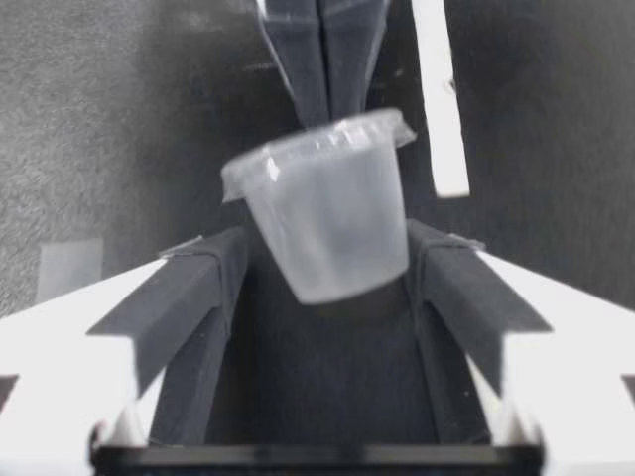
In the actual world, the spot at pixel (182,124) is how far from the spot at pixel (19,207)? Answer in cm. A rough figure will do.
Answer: about 5 centimetres
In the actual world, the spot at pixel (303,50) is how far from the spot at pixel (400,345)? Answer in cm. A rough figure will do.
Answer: about 7 centimetres
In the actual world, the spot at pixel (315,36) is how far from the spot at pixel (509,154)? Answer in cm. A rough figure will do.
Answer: about 6 centimetres
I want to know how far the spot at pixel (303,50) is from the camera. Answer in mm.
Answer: about 136 millimetres
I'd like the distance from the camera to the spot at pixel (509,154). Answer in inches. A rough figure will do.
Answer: about 6 inches
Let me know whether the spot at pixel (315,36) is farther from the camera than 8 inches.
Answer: nope
